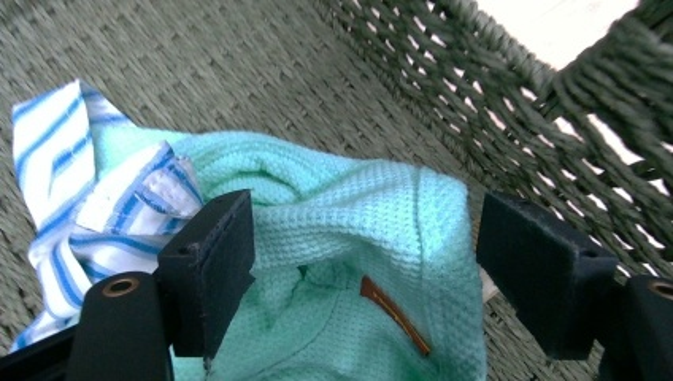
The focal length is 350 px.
what depth is pixel (269, 172) at
Roughly is fine. Spell it out.
=> One hundred thirty-one millimetres
What's the depth of pixel (657, 226) in this frame? Roughly is fine. Spell it out.
=> Ninety-seven millimetres
does pixel (223, 57) sit closer to the lens than pixel (492, 208) does
Write 1 for yes and 0 for no.
=> 0
